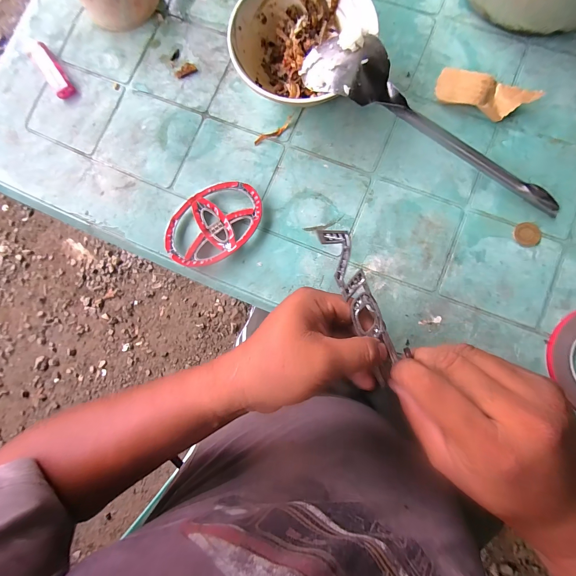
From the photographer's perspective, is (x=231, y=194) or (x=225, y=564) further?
(x=231, y=194)

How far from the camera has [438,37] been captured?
32.4cm

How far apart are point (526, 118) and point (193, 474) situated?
0.539 metres

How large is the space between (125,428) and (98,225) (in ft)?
0.755

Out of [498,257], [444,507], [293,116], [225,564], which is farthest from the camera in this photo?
[293,116]

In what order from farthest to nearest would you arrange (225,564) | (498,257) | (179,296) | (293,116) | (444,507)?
1. (179,296)
2. (293,116)
3. (498,257)
4. (444,507)
5. (225,564)

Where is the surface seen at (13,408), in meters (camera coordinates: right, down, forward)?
(-1.006, 0.440, 1.007)

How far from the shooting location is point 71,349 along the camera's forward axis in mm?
1016

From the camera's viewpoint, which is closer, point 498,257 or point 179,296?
point 498,257

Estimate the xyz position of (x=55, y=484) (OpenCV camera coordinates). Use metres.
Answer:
(-0.183, 0.155, 0.217)

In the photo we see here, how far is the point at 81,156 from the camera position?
33.2 centimetres

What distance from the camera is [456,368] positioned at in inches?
7.15

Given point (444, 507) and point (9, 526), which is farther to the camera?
point (444, 507)

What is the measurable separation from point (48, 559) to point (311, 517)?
0.180m

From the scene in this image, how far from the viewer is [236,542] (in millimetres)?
181

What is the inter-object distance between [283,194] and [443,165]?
0.182 m

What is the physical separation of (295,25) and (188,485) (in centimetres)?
51.1

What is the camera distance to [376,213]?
1.014 feet

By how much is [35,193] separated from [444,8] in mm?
539

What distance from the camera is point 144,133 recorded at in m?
0.332

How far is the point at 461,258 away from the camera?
295mm

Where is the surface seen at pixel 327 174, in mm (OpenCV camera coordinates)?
(45, -130, 317)

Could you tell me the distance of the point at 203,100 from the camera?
1.101ft
